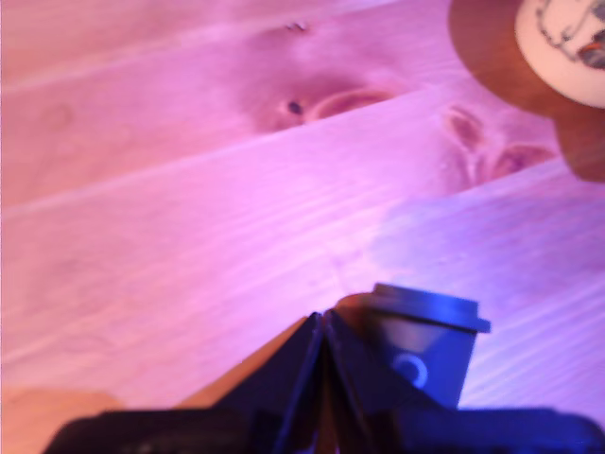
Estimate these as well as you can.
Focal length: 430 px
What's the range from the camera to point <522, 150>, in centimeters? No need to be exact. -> 18
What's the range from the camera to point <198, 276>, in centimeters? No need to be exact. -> 14
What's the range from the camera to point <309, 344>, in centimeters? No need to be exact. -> 11
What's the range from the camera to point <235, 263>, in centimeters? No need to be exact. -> 15
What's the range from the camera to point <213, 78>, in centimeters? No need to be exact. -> 17
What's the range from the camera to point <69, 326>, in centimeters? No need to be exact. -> 13
